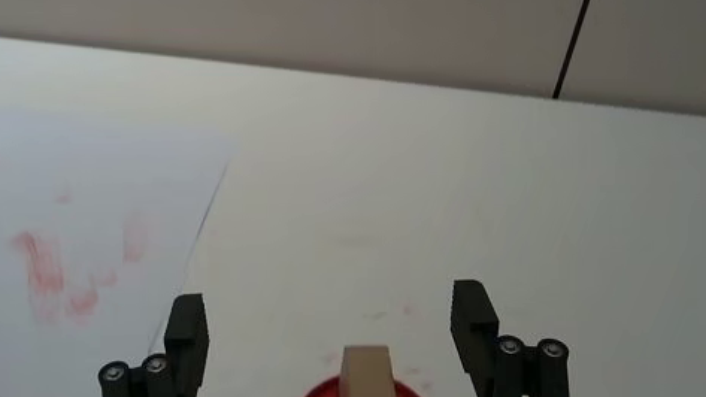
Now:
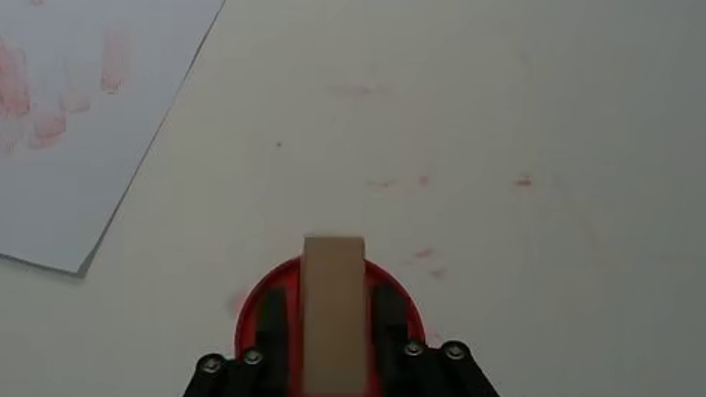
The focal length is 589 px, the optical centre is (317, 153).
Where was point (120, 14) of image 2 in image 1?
[136, 200]
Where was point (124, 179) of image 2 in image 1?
[151, 337]
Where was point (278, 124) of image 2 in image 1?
[278, 277]
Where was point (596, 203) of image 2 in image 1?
[550, 315]
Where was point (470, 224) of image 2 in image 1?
[450, 343]
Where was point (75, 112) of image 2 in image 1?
[104, 284]
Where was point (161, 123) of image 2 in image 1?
[179, 286]
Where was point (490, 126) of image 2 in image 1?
[453, 261]
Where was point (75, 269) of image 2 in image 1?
out of view
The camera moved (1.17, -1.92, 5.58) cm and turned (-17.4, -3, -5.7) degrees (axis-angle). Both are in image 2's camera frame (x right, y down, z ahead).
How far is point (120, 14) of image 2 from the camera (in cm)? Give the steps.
Match in image 1: (136, 200)
Lens distortion: small
Without the rotation = (136, 200) rotated by (17.4, 3, 5.7) degrees = (170, 2)
Disparity in x = 170 - 120 = 50 px
Pixels from centre = 170 - 317 = -147 px
Depth = (focal length · move right - pixels from centre · move ahead) / disparity = (589 · 1.17 - (-147) · 5.58) / 50 = (689.13 - (-820.26)) / 50 = 1509.39 / 50 = 30.2 cm
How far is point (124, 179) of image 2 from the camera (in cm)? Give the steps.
Match in image 1: (151, 337)
Lens distortion: small
Without the rotation = (151, 337) rotated by (17.4, 3, 5.7) degrees = (182, 137)
Disparity in x = 182 - 124 = 58 px
Pixels from centre = 182 - 317 = -135 px
Depth = (focal length · move right - pixels from centre · move ahead) / disparity = (589 · 1.17 - (-135) · 5.58) / 58 = (689.13 - (-753.3)) / 58 = 1442.43 / 58 = 24.9 cm
